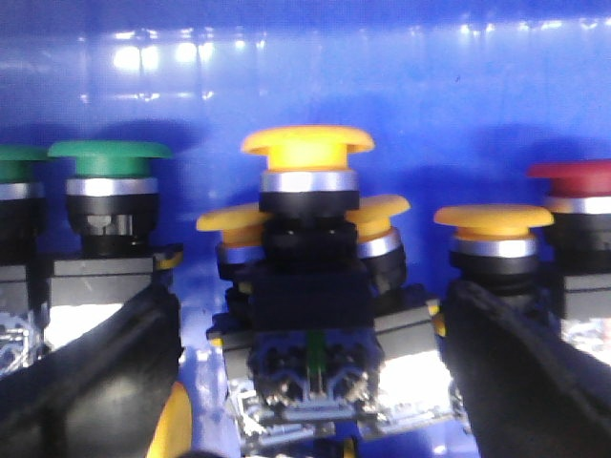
In three-dimensional space, how far apart are point (x=190, y=155) and point (x=227, y=358) (millimetres)? approximately 78 millimeters
Estimate the camera's range to point (x=499, y=179). Measure in millimetres. approximately 186 millimeters
Measure how far point (x=516, y=260) and point (x=537, y=215) are from each other. Measure in millimetres. approximately 16 millimeters
Can you tell me which is farther away, point (x=516, y=260) or point (x=167, y=306)? point (x=516, y=260)
So is point (x=227, y=358) further from the camera than 320 millimeters, would you say? Reply YES or NO. NO
distance camera point (x=190, y=155)
Measure in millimetres. approximately 183 millimeters
Point (x=167, y=306) from point (x=499, y=179), distance (millimetres)? approximately 140 millimeters
How far back from point (x=537, y=215) is point (x=474, y=179) along the optical axis (millimetres)? approximately 29 millimeters
